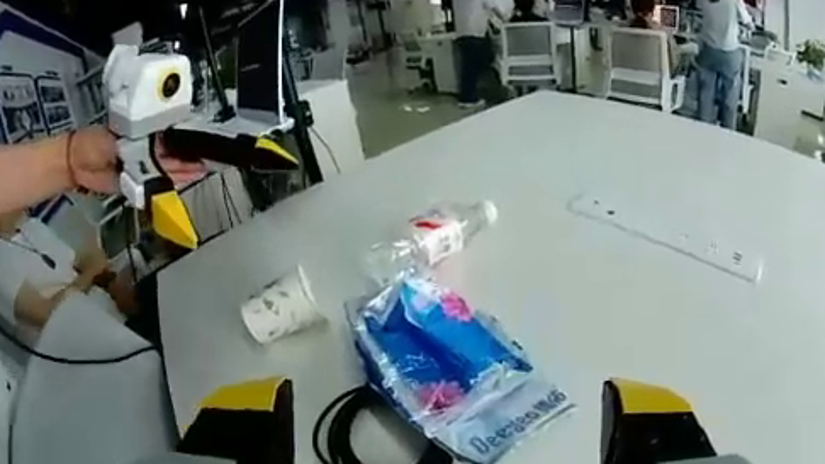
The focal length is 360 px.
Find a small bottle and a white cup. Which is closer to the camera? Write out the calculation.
Small bottle: at (433, 235), depth ~ 40.8 cm
White cup: at (282, 310), depth ~ 33.3 cm
Comparison: 33.3 < 40.8
Answer: white cup
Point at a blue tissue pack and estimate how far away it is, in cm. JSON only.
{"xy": [442, 361], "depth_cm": 25.6}
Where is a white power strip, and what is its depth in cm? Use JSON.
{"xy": [717, 252], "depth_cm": 35.7}
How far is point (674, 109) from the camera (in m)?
2.031
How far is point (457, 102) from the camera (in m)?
3.861
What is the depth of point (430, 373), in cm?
25.2
